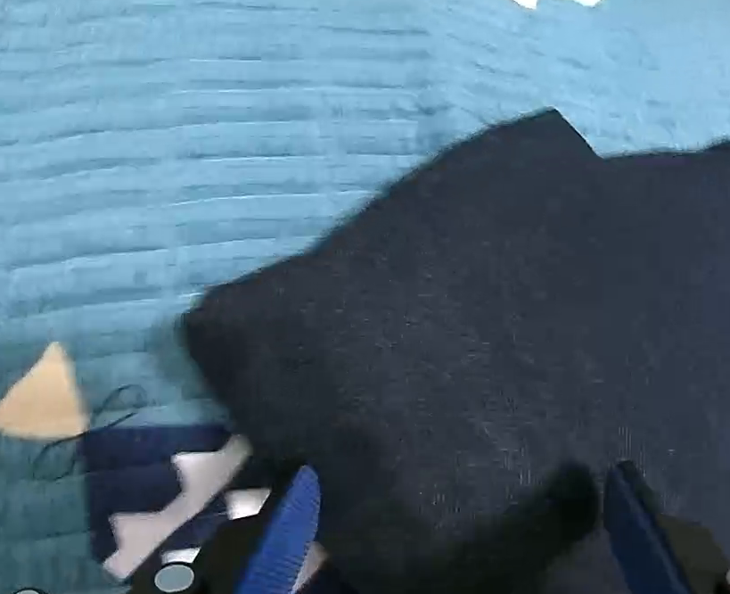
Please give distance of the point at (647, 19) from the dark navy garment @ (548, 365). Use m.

0.320

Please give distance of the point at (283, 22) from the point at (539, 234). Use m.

0.145

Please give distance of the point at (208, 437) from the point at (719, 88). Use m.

0.412

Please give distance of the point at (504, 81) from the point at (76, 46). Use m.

0.199

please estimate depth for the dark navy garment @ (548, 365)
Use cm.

17.1

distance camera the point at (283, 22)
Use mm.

223

